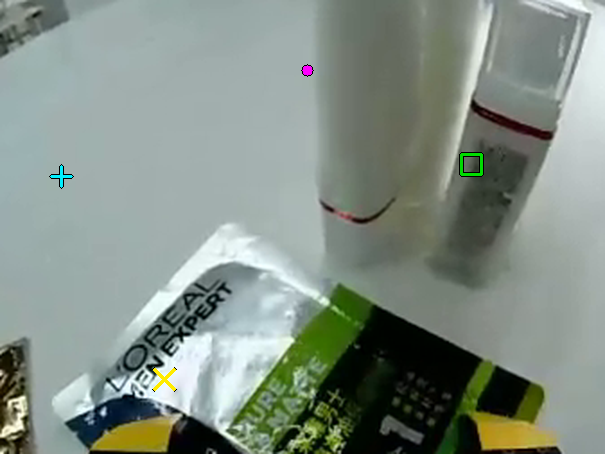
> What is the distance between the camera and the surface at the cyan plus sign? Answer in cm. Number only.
23.2
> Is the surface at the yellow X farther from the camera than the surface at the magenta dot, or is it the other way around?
surface at the magenta dot
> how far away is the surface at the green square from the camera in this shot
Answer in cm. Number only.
11.4
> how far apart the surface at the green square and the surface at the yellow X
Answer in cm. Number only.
13.4
